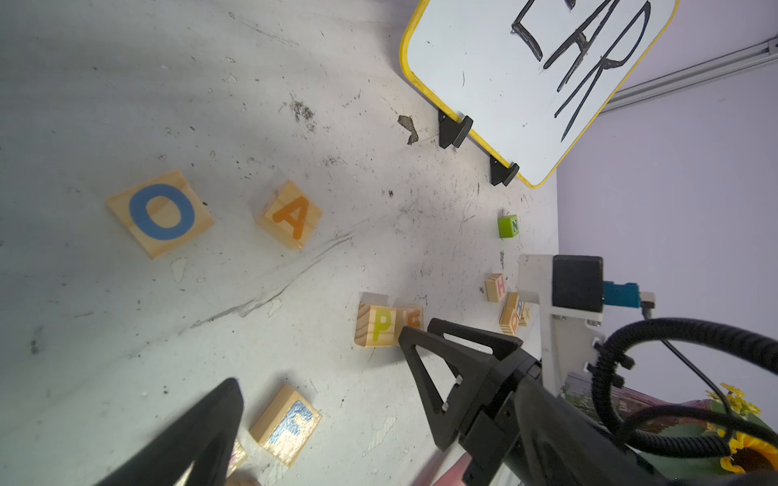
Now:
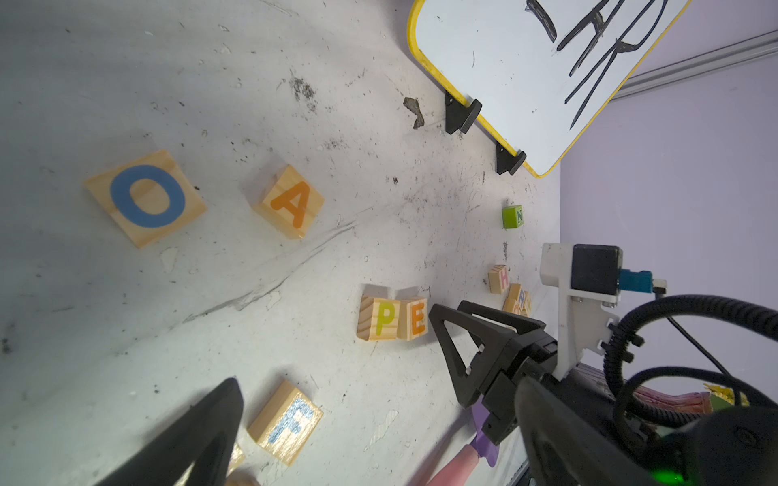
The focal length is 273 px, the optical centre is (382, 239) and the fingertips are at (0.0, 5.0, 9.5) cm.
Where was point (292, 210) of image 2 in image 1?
[292, 222]
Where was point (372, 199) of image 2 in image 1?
[368, 212]
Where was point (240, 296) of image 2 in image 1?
[243, 303]
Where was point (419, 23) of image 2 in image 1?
[410, 47]
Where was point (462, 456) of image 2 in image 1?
[461, 464]
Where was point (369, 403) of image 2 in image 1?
[368, 408]
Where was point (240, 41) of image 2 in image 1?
[245, 71]
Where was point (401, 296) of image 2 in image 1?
[398, 303]
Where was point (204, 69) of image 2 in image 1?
[212, 97]
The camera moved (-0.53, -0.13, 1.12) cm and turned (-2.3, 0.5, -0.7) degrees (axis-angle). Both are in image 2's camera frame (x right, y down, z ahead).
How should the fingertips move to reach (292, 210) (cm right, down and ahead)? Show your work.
Same point in image 1: (292, 222)
Lens distortion: small
Without the rotation = (292, 222) rotated by (2.3, -0.5, 0.7) degrees = (289, 210)
Parallax in x = 289 − 292 = -3 px, too small to triangulate
Estimated depth ≈ 15.9 cm
Right of the camera = (x − centre x) × depth / focal length = (292 − 382) × 15.9 / 273 = -5.2 cm
Down from the camera = (y − centre y) × depth / focal length = (210 − 239) × 15.9 / 273 = -1.7 cm
Offset = (right, down, depth) − fingertips = (-5.2, -1.7, 15.9) − (0.0, 5.0, 9.5) = (-5.2, -6.7, 6.4) cm
Would the fingertips close on that exact spot? no
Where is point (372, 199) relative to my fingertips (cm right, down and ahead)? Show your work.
Same point in image 1: (368, 212)
Lens distortion: small
Without the rotation = (368, 212) rotated by (2.3, -0.5, 0.7) degrees = (366, 201)
Parallax in x = 366 − 372 = -6 px, too small to triangulate
Estimated depth ≈ 22.4 cm
Right of the camera ≈ -0.8 cm
Down from the camera ≈ -3.1 cm
Offset = (right, down, depth) − fingertips = (-0.8, -3.1, 22.4) − (0.0, 5.0, 9.5) = (-0.8, -8.1, 12.9) cm
Would the fingertips close on that exact spot? no
